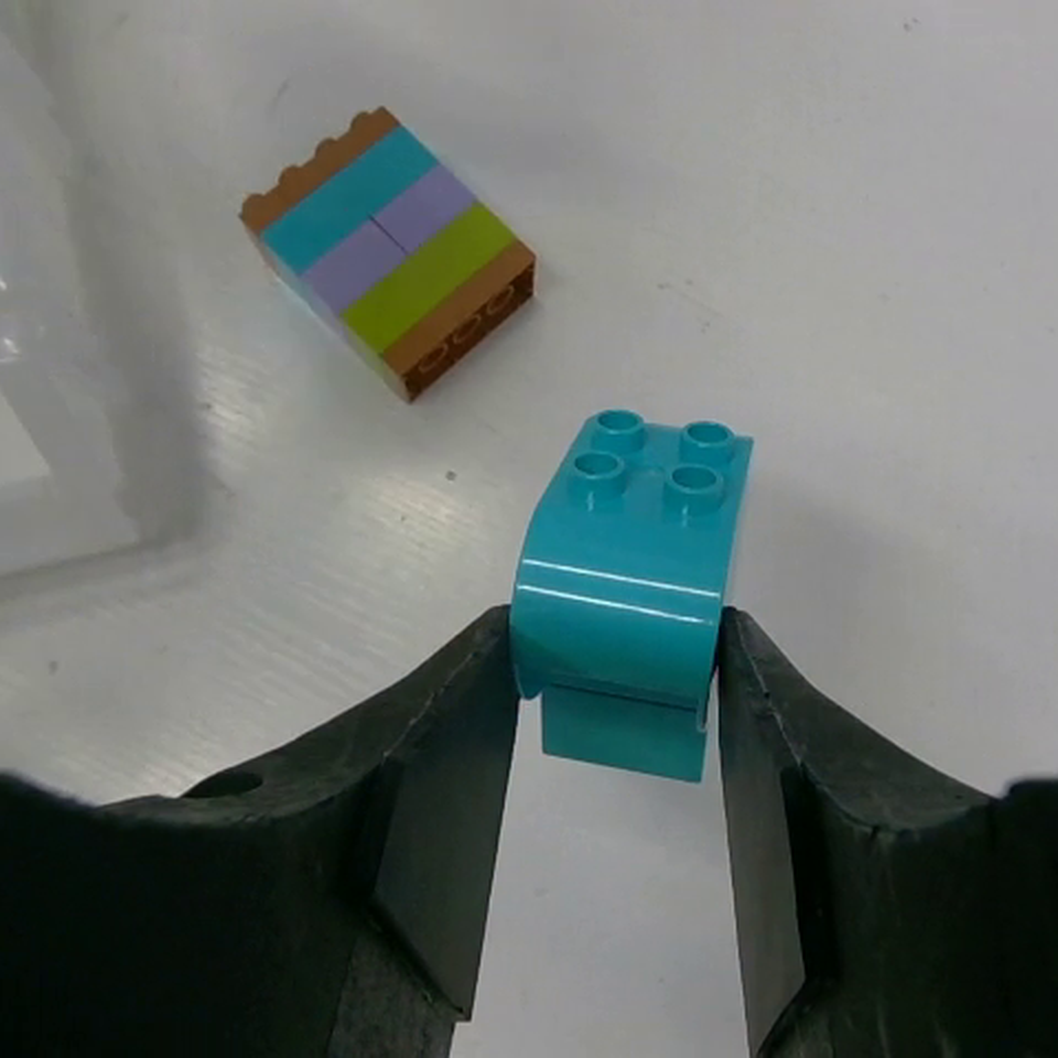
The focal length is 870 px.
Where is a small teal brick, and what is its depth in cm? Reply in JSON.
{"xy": [397, 159], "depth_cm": 29.2}
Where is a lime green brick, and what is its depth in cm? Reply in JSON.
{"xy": [437, 270], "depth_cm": 28.7}
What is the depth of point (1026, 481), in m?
0.340
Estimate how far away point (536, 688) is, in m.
0.145
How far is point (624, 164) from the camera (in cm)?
33.8
